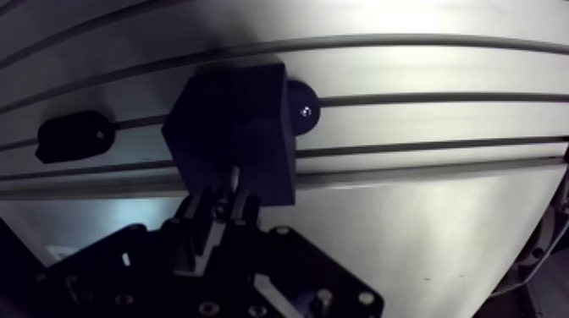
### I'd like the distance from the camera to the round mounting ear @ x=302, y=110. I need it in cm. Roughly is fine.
24 cm from the camera.

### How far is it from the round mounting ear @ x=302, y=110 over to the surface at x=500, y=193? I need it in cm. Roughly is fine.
About 24 cm.

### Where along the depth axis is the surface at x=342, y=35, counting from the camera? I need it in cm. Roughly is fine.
21 cm, roughly.

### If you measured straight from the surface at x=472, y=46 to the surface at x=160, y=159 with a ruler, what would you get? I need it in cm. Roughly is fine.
29 cm or so.

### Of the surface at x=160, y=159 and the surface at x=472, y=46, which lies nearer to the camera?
The surface at x=472, y=46, I think.

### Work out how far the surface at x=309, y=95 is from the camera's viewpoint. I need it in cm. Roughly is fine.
24 cm or so.

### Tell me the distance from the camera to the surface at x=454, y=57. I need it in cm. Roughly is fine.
Close to 21 cm.

